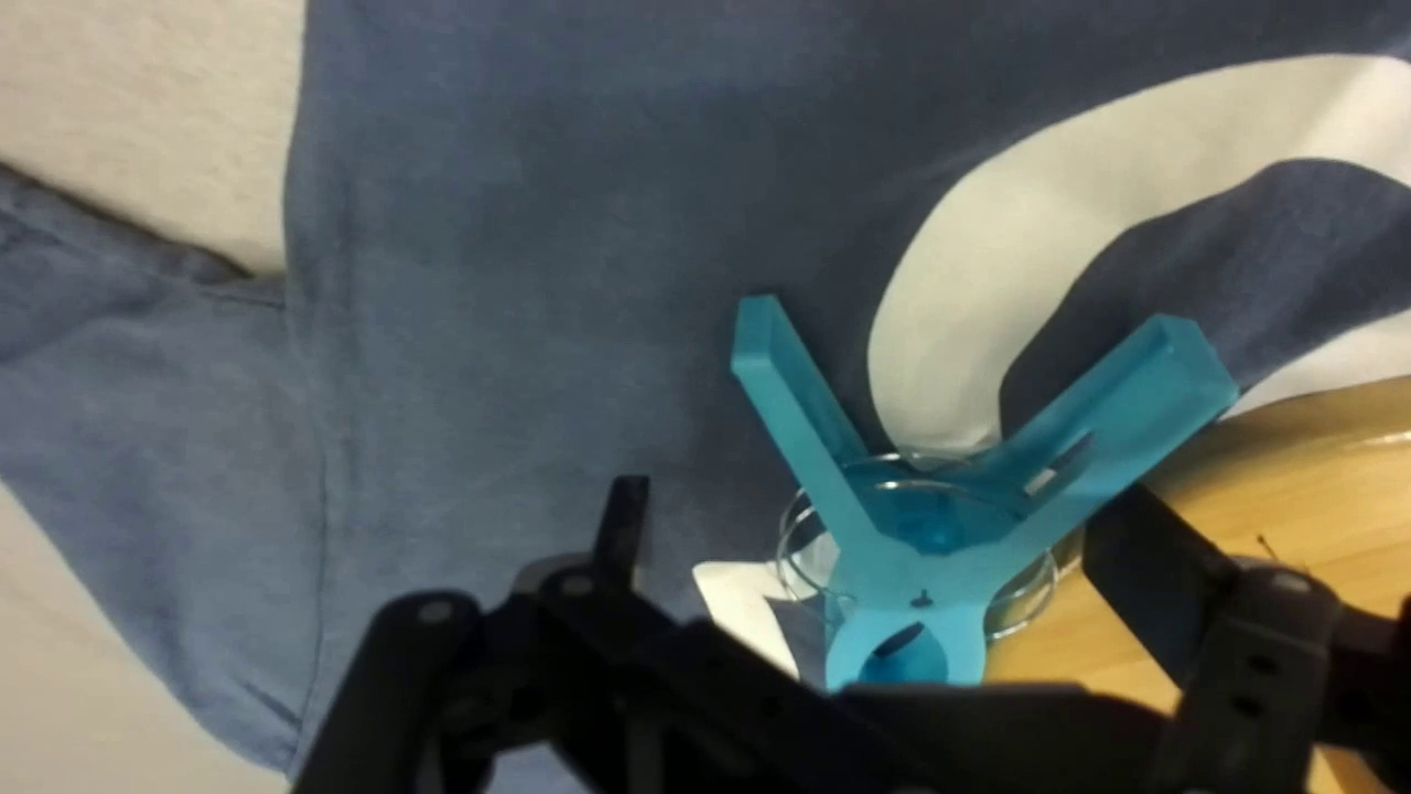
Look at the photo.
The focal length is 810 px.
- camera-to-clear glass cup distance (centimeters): 19.4
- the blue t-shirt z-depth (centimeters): 15.1
